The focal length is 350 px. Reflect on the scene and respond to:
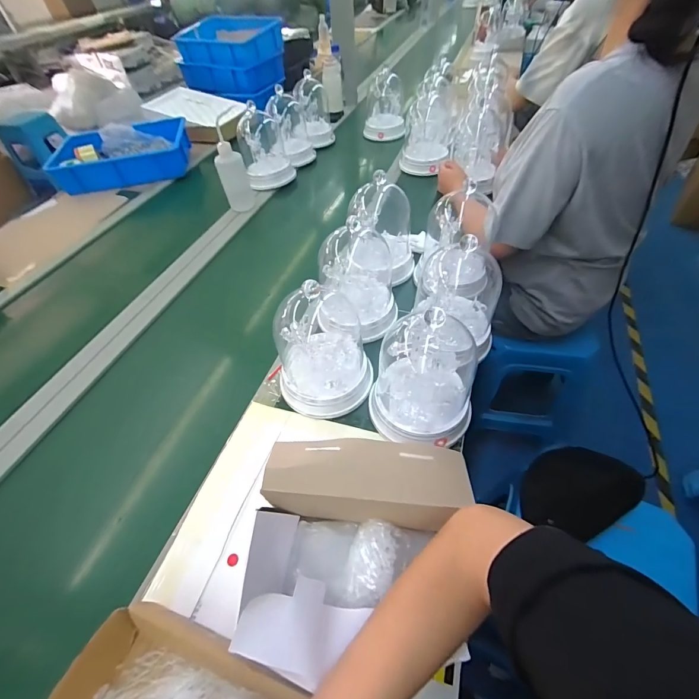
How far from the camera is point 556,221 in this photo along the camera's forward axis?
0.692 metres

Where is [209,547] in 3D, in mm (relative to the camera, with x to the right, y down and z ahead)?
(-176, 250, 443)

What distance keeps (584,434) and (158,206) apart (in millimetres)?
1439

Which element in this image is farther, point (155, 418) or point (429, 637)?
point (155, 418)

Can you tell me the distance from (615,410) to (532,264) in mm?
442

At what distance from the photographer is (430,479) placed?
0.394 meters

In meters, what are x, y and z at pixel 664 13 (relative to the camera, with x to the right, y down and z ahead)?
(0.441, -0.470, 0.491)

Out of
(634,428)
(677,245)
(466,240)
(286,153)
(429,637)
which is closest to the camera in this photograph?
(429,637)

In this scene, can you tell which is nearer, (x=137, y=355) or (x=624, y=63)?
(x=624, y=63)

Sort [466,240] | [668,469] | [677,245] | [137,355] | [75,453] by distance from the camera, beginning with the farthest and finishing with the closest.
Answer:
1. [677,245]
2. [668,469]
3. [137,355]
4. [75,453]
5. [466,240]

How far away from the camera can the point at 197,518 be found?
462 millimetres

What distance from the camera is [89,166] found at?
1.093 metres

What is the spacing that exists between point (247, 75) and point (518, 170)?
1251mm

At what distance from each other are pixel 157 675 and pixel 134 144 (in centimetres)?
146.5

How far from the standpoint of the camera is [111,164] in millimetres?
1106

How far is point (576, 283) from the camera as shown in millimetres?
792

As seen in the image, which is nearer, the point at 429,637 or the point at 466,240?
the point at 429,637

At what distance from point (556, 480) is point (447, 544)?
1.496 feet

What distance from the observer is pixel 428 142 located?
104.9 centimetres

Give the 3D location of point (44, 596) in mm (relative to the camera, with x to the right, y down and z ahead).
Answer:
(-576, 466, 664)

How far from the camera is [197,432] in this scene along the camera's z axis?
1.330 meters

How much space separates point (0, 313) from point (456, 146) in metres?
1.220

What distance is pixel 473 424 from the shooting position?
3.680 feet
